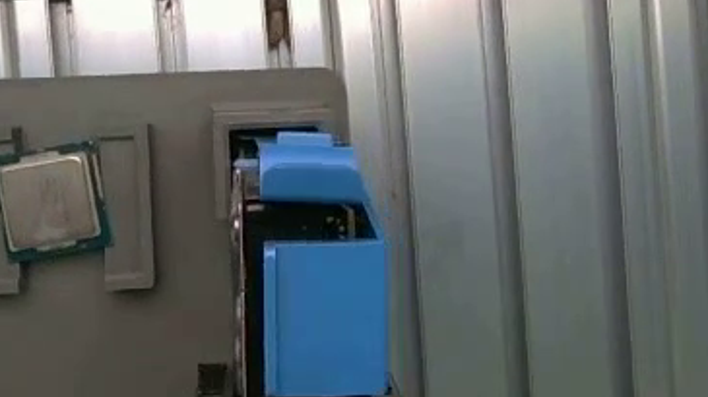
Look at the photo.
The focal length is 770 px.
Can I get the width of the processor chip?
36 millimeters
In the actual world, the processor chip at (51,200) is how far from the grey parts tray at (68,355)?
60 millimeters
